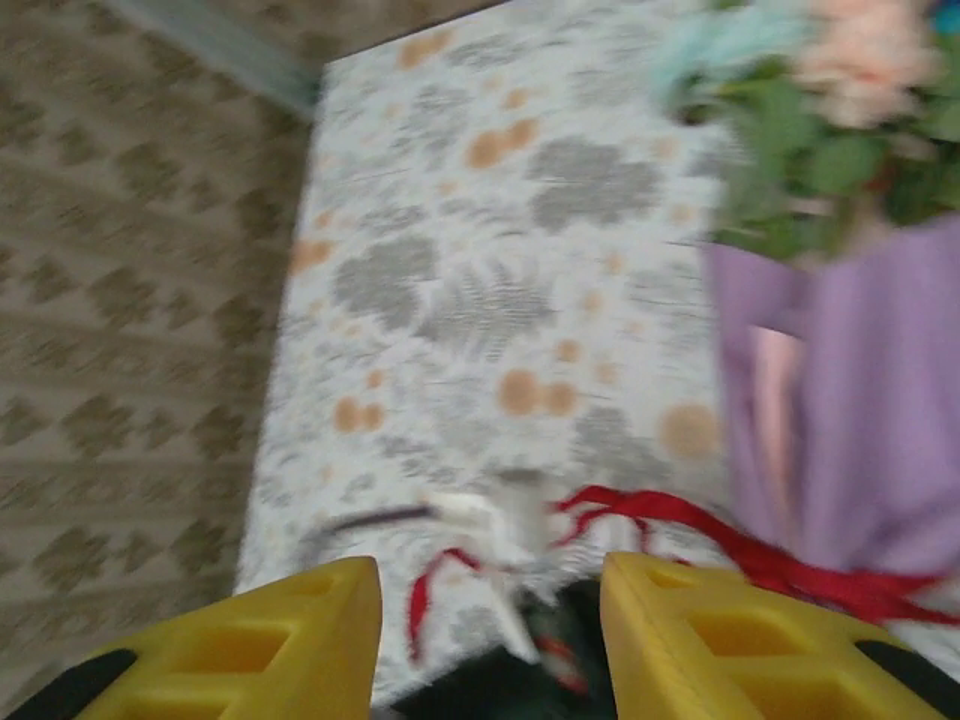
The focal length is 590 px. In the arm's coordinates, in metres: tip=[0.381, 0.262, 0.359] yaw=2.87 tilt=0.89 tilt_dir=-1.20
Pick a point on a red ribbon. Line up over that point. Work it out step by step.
Red ribbon: pixel (867, 596)
Going straight down, the gripper lands at: (794, 519)
Gap right in the image ≈ 0.026 m
Gap up in the image ≈ -0.040 m
Image right, in the arm's axes = (cos(yaw), sin(yaw)) = (cos(2.87), sin(2.87)) = (-0.963, 0.268)
Image up, in the arm's axes = (-sin(yaw), cos(yaw)) = (-0.268, -0.963)
Move = gap right × image right + gap up × image up = 0.026 × (-0.963, 0.268) + (-0.040) × (-0.268, -0.963) = (-0.014, 0.045) m
Goal = tip + move = (0.381, 0.262) + (-0.014, 0.045) = (0.367, 0.307) m
Length of the move = √((-0.014)² + 0.045²) = 0.047 m
Lined up before moving (within 0.02 m)? 0.047 ≥ 0.02, so no
